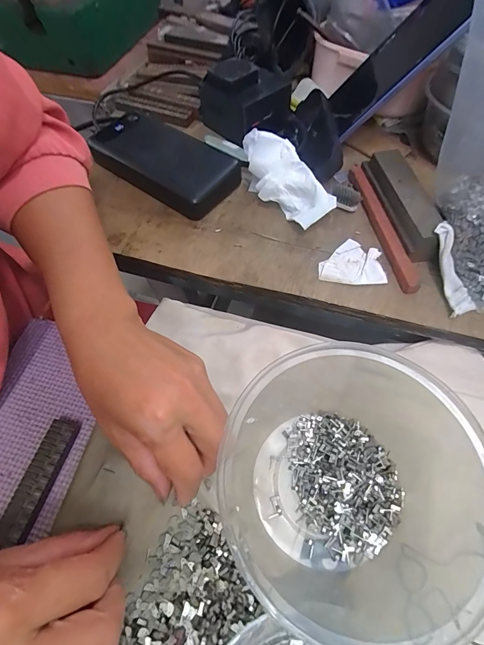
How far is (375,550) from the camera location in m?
0.216

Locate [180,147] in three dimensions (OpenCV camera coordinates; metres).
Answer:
(-0.061, -0.174, 0.337)

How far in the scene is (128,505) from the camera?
0.226 metres

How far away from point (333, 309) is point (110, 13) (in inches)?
22.40

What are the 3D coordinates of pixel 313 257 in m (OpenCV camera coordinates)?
(0.063, -0.057, 0.297)

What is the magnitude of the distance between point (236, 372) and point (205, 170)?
19.4 centimetres

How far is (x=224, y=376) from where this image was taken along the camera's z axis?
0.265 meters

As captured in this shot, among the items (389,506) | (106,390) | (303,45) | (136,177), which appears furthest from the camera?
(303,45)

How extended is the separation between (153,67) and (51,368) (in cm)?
42.1

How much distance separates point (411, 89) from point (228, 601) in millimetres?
461

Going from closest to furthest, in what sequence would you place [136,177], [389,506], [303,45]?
[389,506] → [136,177] → [303,45]

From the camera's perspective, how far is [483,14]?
0.734 feet

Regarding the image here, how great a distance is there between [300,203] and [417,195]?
0.097 m

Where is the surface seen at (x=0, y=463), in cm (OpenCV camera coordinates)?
(-17.4, 10.2, 24.4)

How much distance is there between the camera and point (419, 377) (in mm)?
198

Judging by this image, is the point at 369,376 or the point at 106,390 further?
the point at 369,376

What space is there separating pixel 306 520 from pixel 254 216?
25.4 centimetres

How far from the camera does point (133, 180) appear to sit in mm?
348

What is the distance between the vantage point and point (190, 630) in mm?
188

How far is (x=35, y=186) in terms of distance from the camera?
0.249m

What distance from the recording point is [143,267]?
0.318m

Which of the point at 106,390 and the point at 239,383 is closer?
the point at 106,390

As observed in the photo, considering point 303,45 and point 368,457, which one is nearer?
point 368,457
